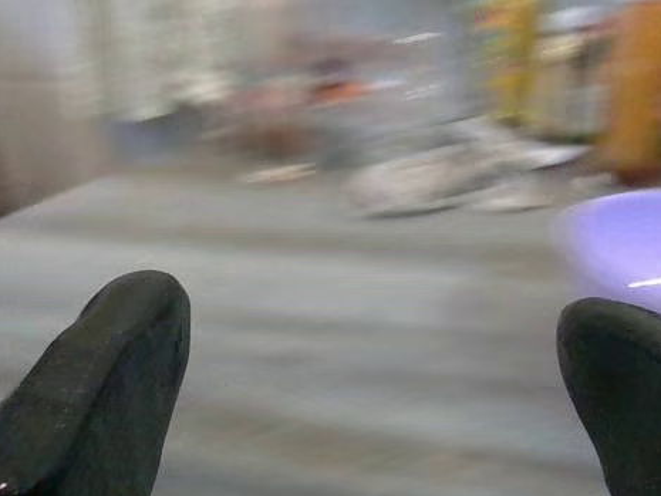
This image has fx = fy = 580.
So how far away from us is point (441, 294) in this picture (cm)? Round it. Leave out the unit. 35
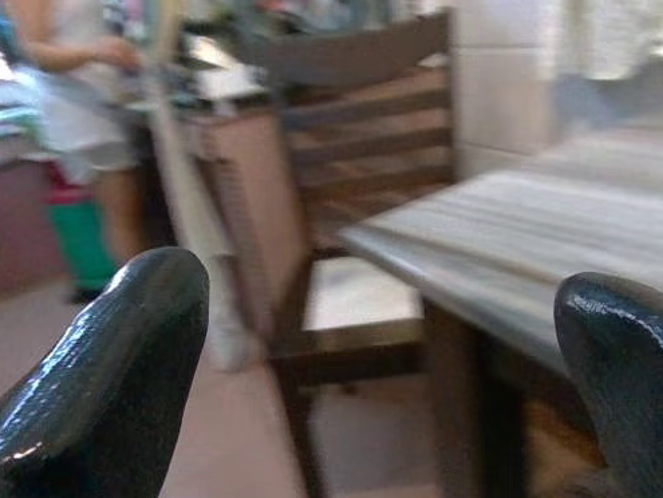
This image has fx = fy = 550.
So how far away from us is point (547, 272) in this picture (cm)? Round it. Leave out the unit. 32
